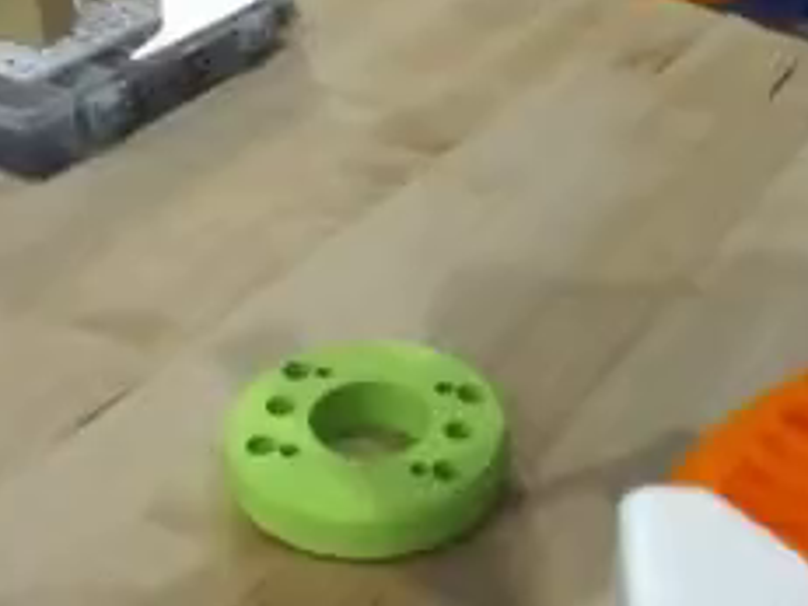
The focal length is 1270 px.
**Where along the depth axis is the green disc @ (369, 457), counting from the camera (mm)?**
around 401 millimeters

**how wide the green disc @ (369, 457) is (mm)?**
around 83 millimeters

